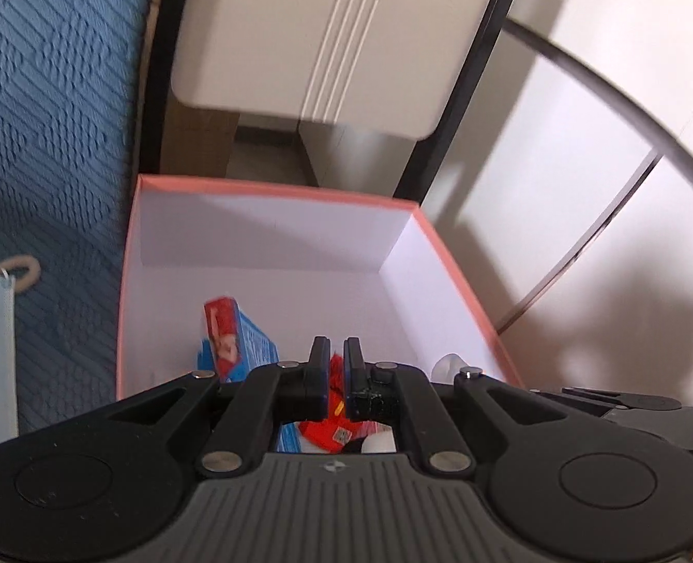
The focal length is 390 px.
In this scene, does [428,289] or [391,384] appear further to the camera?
[428,289]

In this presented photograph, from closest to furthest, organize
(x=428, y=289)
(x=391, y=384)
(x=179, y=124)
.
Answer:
1. (x=391, y=384)
2. (x=428, y=289)
3. (x=179, y=124)

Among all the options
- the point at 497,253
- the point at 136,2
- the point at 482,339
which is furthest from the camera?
the point at 497,253

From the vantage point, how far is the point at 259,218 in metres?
0.391

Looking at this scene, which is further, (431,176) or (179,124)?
(179,124)

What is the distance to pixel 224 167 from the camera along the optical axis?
0.924 meters

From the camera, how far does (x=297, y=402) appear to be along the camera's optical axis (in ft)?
0.317

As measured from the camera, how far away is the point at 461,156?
0.591 m

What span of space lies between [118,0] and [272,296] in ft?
1.112

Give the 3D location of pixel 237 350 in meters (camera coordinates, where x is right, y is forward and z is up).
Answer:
(-0.079, 0.272, -0.050)

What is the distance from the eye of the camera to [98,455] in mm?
54

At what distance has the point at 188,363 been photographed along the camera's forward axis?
1.111 ft

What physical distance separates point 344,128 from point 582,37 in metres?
0.737

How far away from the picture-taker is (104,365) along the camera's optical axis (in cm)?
30.1

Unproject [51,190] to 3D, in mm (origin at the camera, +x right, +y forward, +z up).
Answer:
(-302, 304, 88)

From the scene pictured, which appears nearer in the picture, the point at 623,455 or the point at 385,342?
the point at 623,455

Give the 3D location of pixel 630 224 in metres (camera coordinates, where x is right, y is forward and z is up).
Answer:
(0.306, 0.332, 0.055)

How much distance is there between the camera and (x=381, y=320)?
18.22 inches

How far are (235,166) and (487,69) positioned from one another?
831mm

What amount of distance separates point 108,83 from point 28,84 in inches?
3.37

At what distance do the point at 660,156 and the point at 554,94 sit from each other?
17.6cm

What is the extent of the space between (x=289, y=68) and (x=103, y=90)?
0.172 metres

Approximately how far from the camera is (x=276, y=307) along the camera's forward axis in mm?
424
